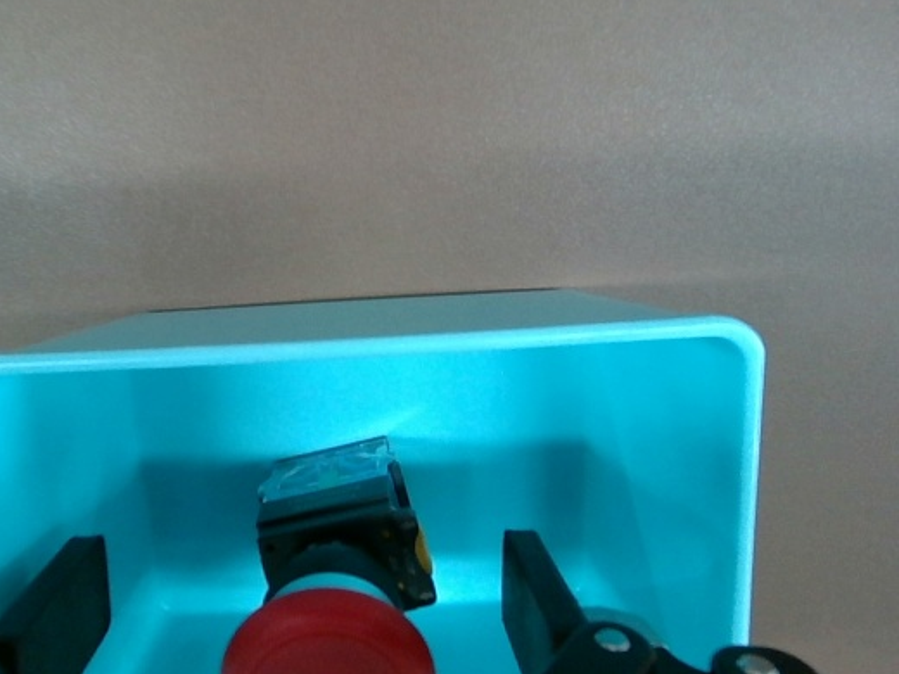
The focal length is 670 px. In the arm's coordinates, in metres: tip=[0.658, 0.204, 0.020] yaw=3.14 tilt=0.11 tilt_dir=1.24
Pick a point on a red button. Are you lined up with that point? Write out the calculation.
Red button: pixel (331, 661)
Where the gripper would land: (319, 486)
Offset right in the picture ≈ 0.009 m
Offset up in the picture ≈ 0.008 m, after correcting for the viewing angle (in raw pixels, the point is below the landing spot)
Picture right, in the arm's axes = (cos(yaw), sin(yaw)) = (cos(3.14), sin(3.14)) = (-1.000, 0.002)
Picture up, in the arm's axes = (-sin(yaw), cos(yaw)) = (-0.002, -1.000)
Move = offset right × picture right + offset up × picture up = 0.009 × (-1.000, 0.002) + 0.008 × (-0.002, -1.000) = (-0.009, -0.008) m
Goal = tip + move = (0.658, 0.204) + (-0.009, -0.008) = (0.649, 0.196) m
Distance to move = √((-0.009)² + (-0.008)²) = 0.012 m
Lined up (within 0.02 m)? 0.012 < 0.02, so yes
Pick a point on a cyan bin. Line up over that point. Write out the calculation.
Cyan bin: pixel (692, 446)
Where the gripper would land: (319, 486)
Offset right in the picture ≈ 0.080 m
Offset up in the picture ≈ 0.035 m
Picture right, in the arm's axes = (cos(yaw), sin(yaw)) = (cos(3.14), sin(3.14)) = (-1.000, 0.002)
Picture up, in the arm's axes = (-sin(yaw), cos(yaw)) = (-0.002, -1.000)
Move = offset right × picture right + offset up × picture up = 0.080 × (-1.000, 0.002) + 0.035 × (-0.002, -1.000) = (-0.080, -0.035) m
Goal = tip + move = (0.658, 0.204) + (-0.080, -0.035) = (0.578, 0.169) m
Distance to move = √((-0.080)² + (-0.035)²) = 0.087 m
Already lined up (within 0.02 m)? 0.087 ≥ 0.02, so no
